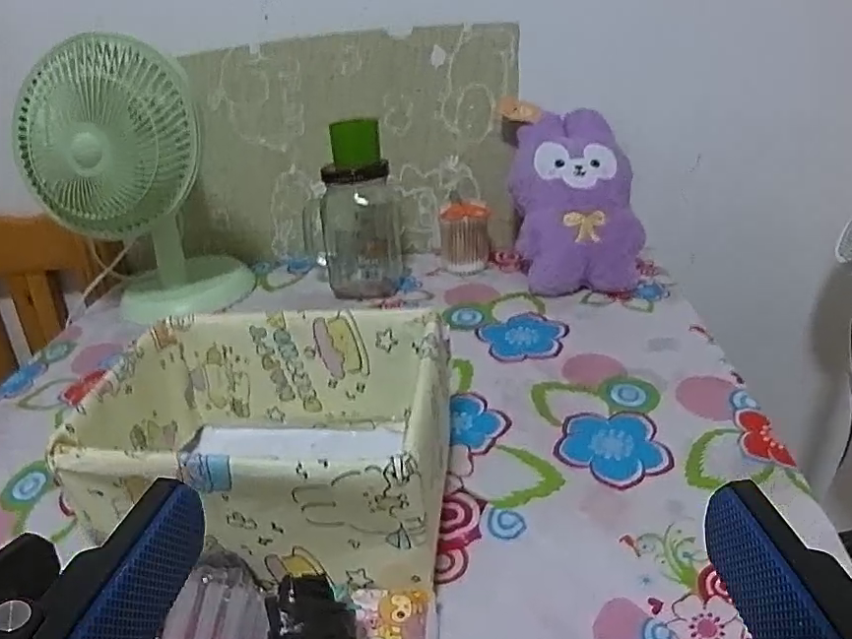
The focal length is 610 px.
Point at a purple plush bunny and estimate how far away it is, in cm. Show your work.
Location: (569, 181)
Edge pixels: (520, 210), (629, 195)
Span in pixels = sqrt((629 - 520)^2 + (210 - 195)^2) = 110 px
Real span ≈ 12.2 cm
Distance = focal length * real span / span in pixels = 610 * 12.2 / 110 = 67.7 cm
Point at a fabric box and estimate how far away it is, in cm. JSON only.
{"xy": [361, 524], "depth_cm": 26.3}
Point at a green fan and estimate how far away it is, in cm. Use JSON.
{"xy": [104, 110], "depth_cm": 48.3}
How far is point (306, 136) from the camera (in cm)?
72.6
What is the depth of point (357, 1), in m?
0.65
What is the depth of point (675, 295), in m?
0.62
